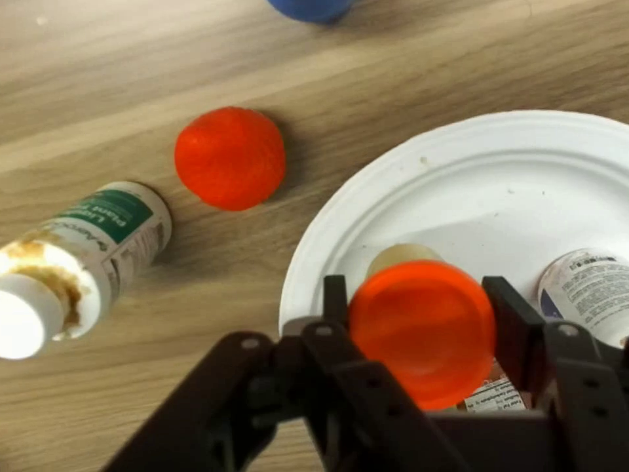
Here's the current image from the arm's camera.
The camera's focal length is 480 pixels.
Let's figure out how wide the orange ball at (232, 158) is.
4.3 centimeters
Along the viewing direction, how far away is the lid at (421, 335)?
15.8 centimeters
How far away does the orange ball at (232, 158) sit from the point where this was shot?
18.2 centimeters
